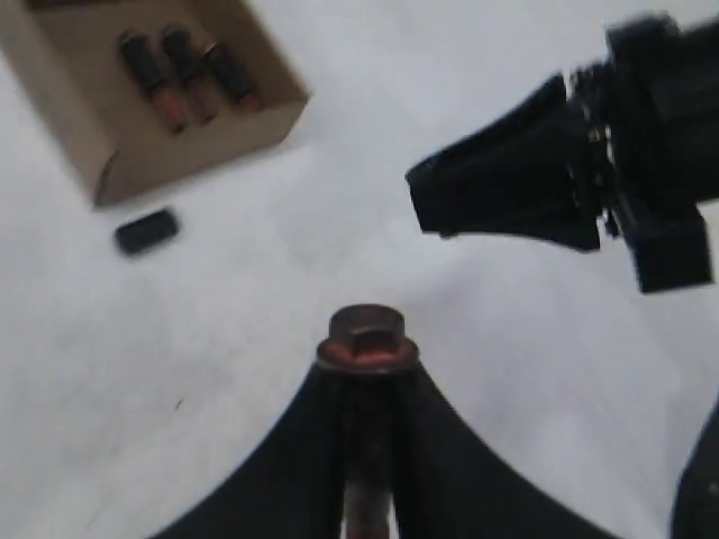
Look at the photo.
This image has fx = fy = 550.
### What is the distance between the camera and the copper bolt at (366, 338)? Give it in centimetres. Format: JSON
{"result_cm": 10.2}

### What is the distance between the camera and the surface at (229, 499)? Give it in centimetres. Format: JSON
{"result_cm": 6.9}

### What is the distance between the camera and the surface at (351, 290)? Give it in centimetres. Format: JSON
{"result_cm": 46.2}

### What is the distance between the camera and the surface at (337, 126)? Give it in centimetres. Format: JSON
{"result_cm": 58.0}

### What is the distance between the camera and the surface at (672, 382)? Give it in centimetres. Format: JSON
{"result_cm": 62.4}

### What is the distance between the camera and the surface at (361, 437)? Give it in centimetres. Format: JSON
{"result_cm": 10.2}

